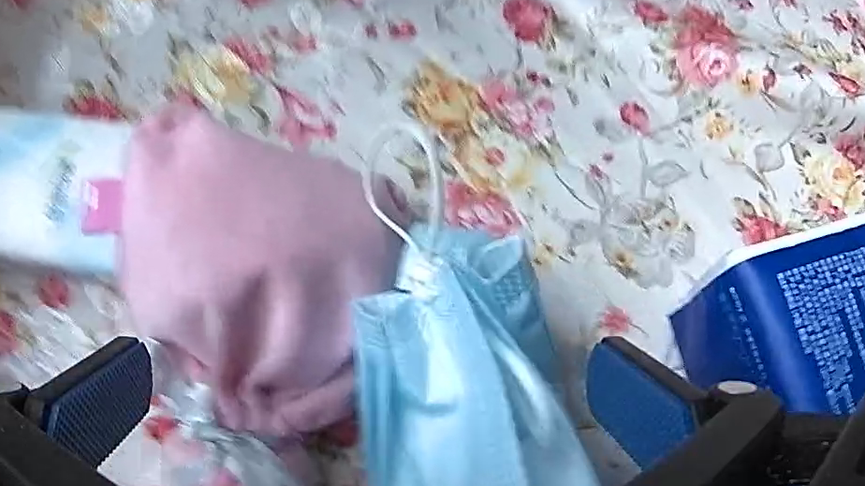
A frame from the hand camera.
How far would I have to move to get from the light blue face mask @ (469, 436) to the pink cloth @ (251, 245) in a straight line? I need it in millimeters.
69 millimetres

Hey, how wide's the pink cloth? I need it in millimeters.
63 millimetres

